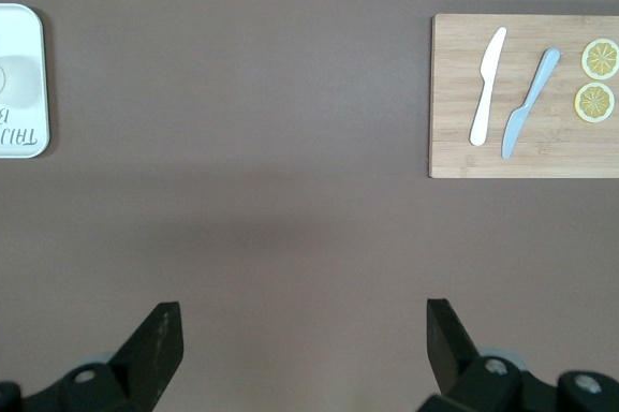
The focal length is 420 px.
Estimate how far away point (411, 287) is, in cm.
64.3
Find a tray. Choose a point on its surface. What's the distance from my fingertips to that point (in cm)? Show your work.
Where the fingertips would meet: pixel (304, 307), depth ≈ 16.4 cm
Tray: pixel (18, 127), depth ≈ 60.7 cm
Forward = object depth - fingertip depth = 60.7 - 16.4 = 44.3 cm
Right of the fingertips ≈ -45.1 cm
Down from the fingertips ≈ -10.3 cm
Straight-line distance = √(forward² + right² + down²) = √(44.3² + (-45.1)² + (-10.3)²) = 64.1 cm
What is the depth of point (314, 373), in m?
0.654
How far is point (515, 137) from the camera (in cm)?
61.0
